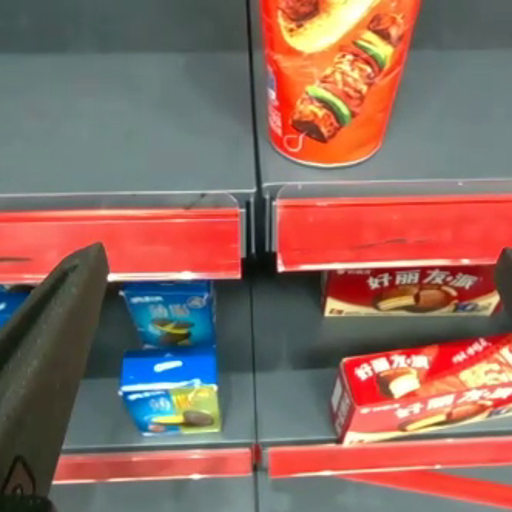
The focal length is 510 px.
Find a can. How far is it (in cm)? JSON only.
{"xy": [338, 40], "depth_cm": 22.0}
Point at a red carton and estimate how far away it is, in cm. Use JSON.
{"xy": [431, 387], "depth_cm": 51.5}
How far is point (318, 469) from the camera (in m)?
0.596
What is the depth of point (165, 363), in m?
0.494
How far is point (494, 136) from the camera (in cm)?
28.7
